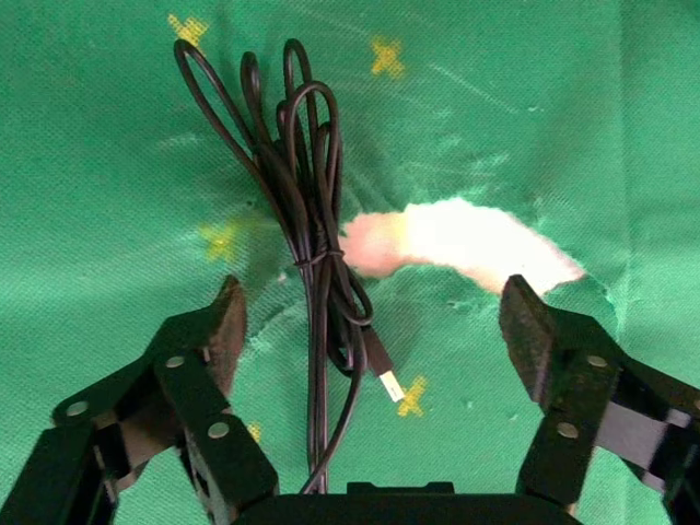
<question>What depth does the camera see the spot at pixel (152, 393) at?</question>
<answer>Around 10.5 cm.</answer>
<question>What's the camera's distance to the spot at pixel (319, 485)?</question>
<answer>Around 17.8 cm.</answer>
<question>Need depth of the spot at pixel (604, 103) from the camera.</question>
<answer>Around 19.5 cm.</answer>
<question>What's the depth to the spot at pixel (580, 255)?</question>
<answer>Around 19.8 cm.</answer>
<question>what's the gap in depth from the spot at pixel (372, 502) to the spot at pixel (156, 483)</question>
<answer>Around 10.4 cm.</answer>
